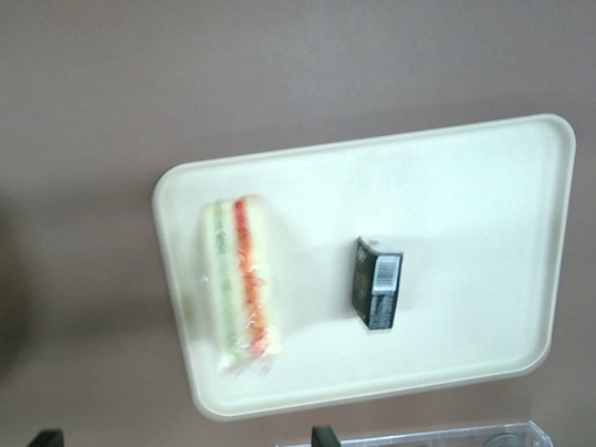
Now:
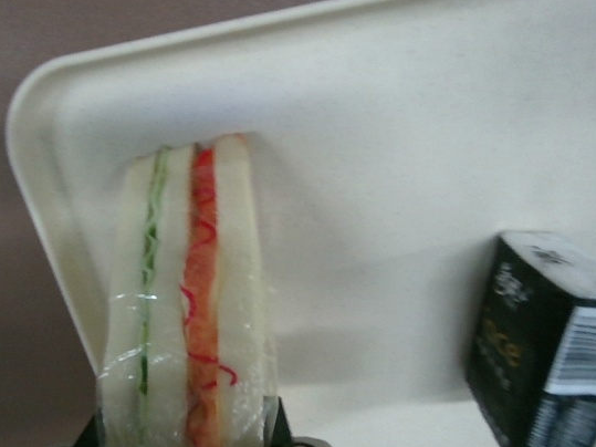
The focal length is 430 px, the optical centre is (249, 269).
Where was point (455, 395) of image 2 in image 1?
[348, 315]
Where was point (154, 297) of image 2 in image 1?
[227, 256]
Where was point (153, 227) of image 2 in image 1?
[223, 232]
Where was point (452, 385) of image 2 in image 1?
[347, 309]
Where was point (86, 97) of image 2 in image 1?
[188, 179]
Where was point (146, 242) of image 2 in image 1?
[220, 237]
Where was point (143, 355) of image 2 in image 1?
[228, 276]
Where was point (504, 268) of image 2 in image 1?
[360, 249]
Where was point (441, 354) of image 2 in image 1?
[340, 293]
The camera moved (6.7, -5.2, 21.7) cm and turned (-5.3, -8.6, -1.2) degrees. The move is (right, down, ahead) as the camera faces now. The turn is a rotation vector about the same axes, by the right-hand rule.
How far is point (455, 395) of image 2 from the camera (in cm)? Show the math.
Match in image 1: (348, 315)
Lens distortion: small
Corrected for the turn = (348, 315) rotated by (5.3, 8.6, 1.2) degrees = (418, 279)
Parallax in y = 279 - 395 = -116 px
Pixels from centre = 279 - 269 = 10 px
Depth = (focal length * move down - pixels from centre * move ahead) / parallax = (430 * (-5.2) - 10 * 21.7) / (-116) = (-2236 - 217) / (-116) = -2453 / (-116) = 21.1 cm
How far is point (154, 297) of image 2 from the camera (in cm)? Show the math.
Match in image 1: (227, 256)
Lens distortion: small
Corrected for the turn = (227, 256) rotated by (5.3, 8.6, 1.2) degrees = (293, 216)
Parallax in x = 293 - 154 = 139 px
Pixels from centre = 293 - 249 = 44 px
Depth = (focal length * move right - pixels from centre * move ahead) / parallax = (430 * 6.7 - 44 * 21.7) / 139 = (2881 - 954.8) / 139 = 1926.2 / 139 = 13.9 cm
